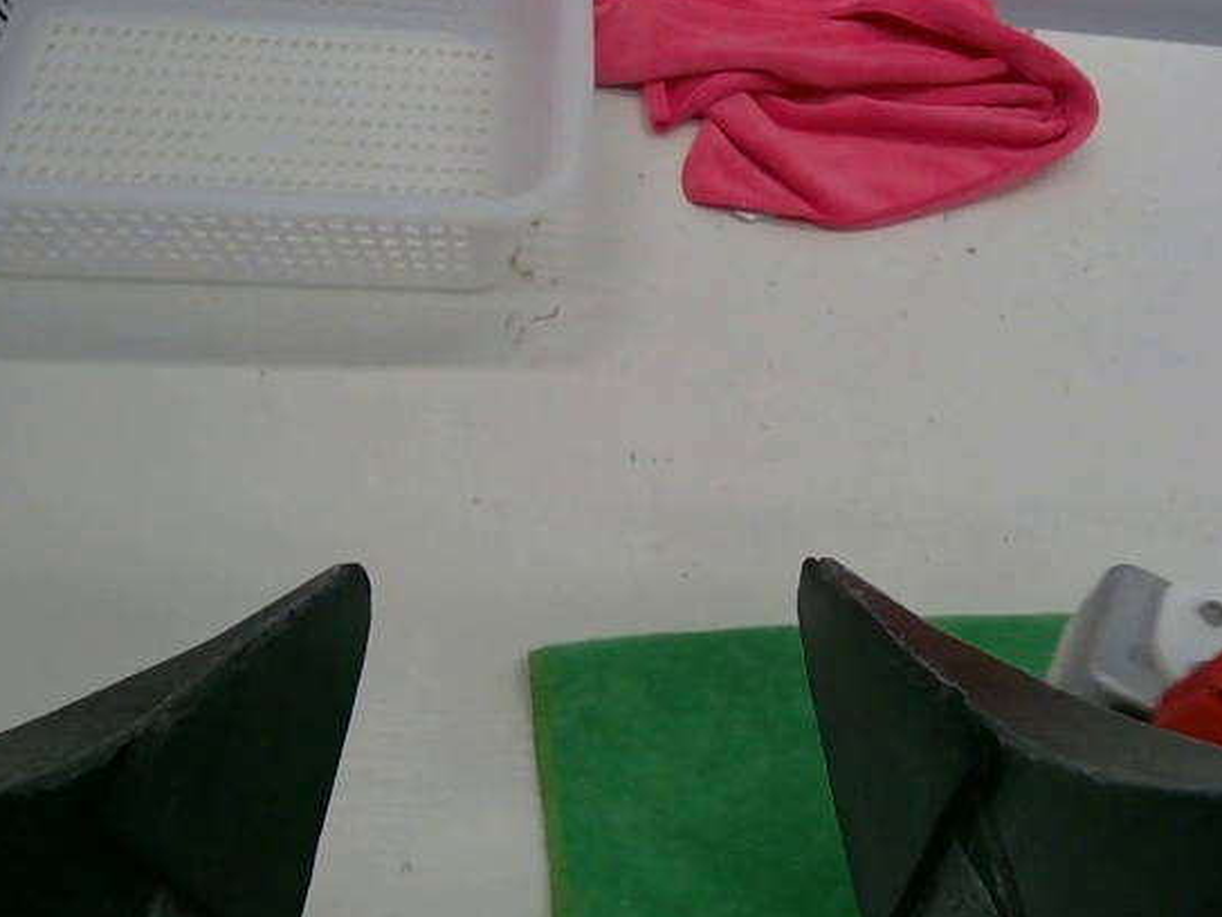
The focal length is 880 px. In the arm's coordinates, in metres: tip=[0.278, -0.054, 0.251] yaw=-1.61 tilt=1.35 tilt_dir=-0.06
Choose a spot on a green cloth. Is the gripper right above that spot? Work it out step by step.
Green cloth: at (692, 837)
Spot straight below the gripper: (545, 770)
Error right in the picture ≈ 0.060 m
Error up in the picture ≈ -0.025 m
Picture right, in the arm's axes = (cos(yaw), sin(yaw)) = (cos(-1.61), sin(-1.61)) = (-0.039, -0.999)
Picture up, in the arm's axes = (-sin(yaw), cos(yaw)) = (0.999, -0.039)
Move = error right · picture right + error up · picture up = 0.060 · (-0.039, -0.999) + (-0.025) · (0.999, -0.039) = (-0.027, -0.059) m
Goal = tip + move = (0.278, -0.054) + (-0.027, -0.059) = (0.251, -0.113) m
Length of the move = √((-0.027)² + (-0.059)²) = 0.065 m
Lined up (within 0.02 m)? 0.065 ≥ 0.02, so no
